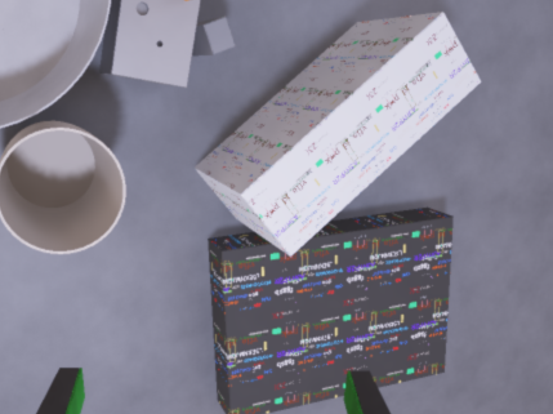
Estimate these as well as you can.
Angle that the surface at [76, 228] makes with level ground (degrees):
88
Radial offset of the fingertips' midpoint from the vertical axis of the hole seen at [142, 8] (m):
0.127
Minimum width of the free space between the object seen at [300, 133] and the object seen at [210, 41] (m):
0.069
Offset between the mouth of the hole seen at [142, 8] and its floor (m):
0.006
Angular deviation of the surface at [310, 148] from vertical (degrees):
90
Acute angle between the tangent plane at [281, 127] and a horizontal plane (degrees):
90
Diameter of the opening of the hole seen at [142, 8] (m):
0.009
